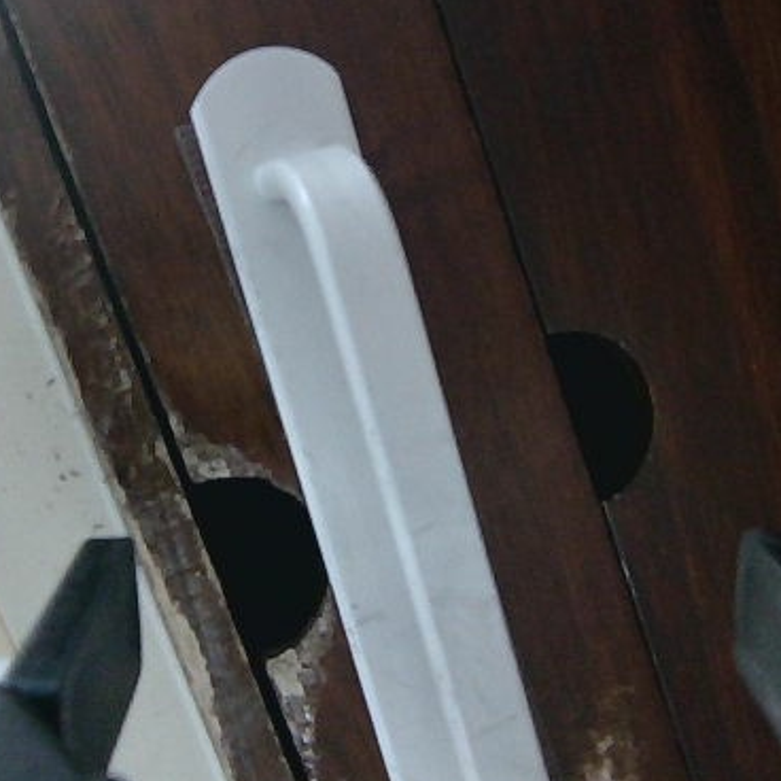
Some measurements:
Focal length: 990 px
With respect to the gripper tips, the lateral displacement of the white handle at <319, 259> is 1.9 centimetres left.
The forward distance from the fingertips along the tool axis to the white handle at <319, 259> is 1.4 centimetres.
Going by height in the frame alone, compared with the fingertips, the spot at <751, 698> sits lower.
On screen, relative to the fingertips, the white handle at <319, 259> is higher.
